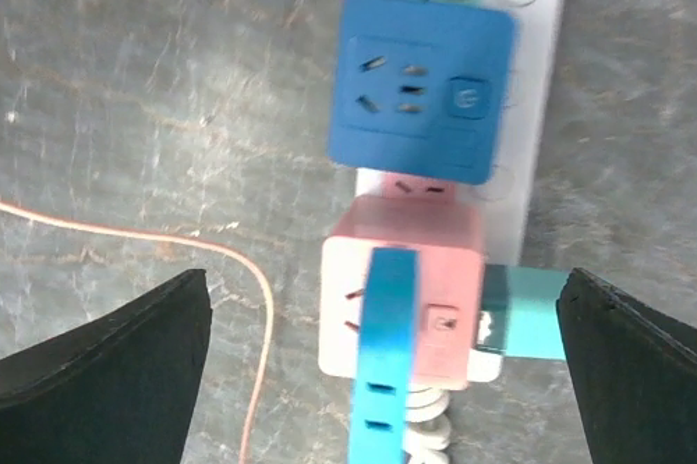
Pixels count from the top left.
> If this photo were printed on thin paper and viewed from the front, which side would the white power strip be on, right or left?
right
> From the camera's view, which of the two is not the rightmost: the blue cube plug or the white power strip?
the blue cube plug
> Rejecting the object shown lower in the frame, which of the pink cube at 445,282 or the white power strip would be chosen?
the white power strip
